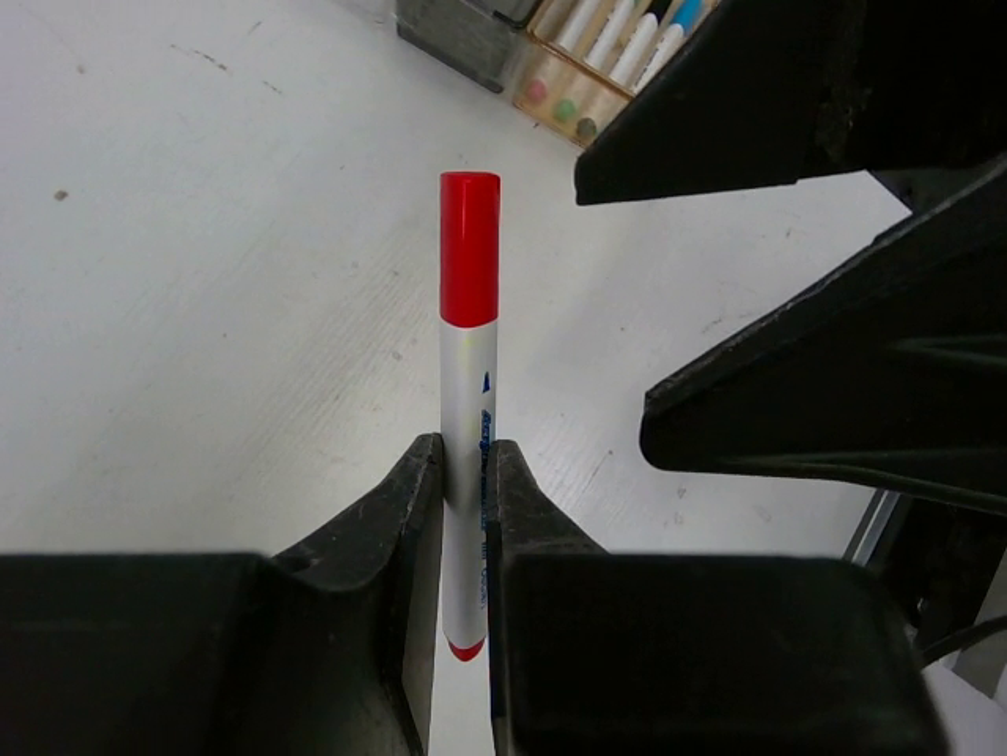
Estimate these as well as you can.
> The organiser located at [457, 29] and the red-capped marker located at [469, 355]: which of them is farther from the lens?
It would be the organiser.
